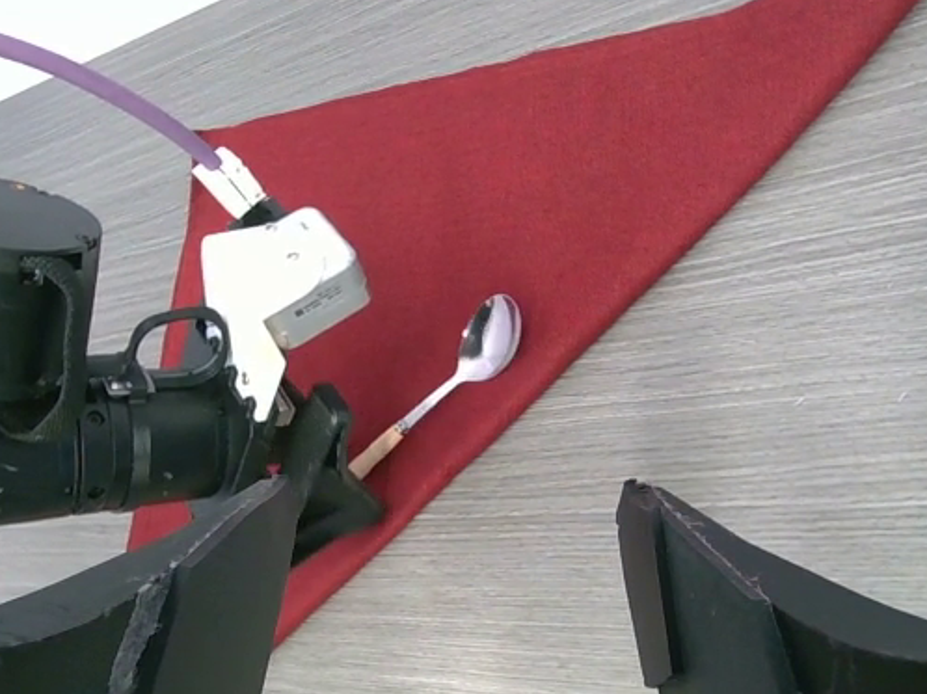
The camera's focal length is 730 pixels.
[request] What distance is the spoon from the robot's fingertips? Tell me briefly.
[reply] Distance from the fingertips to the spoon: 0.231 metres.
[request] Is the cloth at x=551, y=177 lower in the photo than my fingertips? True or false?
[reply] False.
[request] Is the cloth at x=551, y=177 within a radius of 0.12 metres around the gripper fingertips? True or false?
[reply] False.
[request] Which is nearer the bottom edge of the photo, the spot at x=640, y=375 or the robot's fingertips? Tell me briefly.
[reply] The robot's fingertips are closer to the bottom edge than the spot at x=640, y=375.
